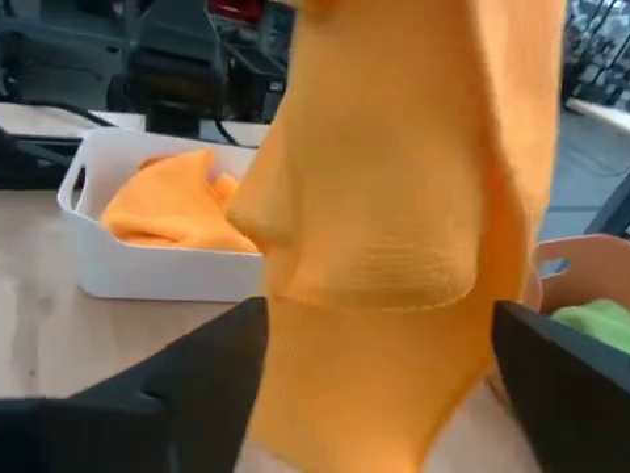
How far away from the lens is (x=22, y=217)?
38.0 centimetres

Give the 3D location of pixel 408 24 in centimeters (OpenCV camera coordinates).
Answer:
(2.4, -5.5, 10.8)

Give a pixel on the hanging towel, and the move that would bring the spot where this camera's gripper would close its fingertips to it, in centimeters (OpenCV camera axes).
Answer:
[394,197], offset (0.3, -2.9, 0.4)

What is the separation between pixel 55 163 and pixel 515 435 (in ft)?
1.532

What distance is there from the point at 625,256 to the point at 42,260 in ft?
1.703

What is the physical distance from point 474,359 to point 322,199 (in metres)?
0.069

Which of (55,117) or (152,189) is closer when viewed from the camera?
(152,189)

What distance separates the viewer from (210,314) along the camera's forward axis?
13.71 inches

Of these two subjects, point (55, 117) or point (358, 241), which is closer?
point (358, 241)

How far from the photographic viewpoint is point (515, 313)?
9.2 centimetres

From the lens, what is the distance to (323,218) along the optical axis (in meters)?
0.121

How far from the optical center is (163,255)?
0.313m

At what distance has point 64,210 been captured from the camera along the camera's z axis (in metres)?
0.281

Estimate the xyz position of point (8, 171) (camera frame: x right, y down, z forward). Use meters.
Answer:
(-0.272, -0.058, 0.396)

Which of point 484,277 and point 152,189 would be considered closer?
point 484,277

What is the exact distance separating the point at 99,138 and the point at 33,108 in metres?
0.228

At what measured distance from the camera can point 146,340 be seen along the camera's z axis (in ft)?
1.029

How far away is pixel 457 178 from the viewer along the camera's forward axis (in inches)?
4.41
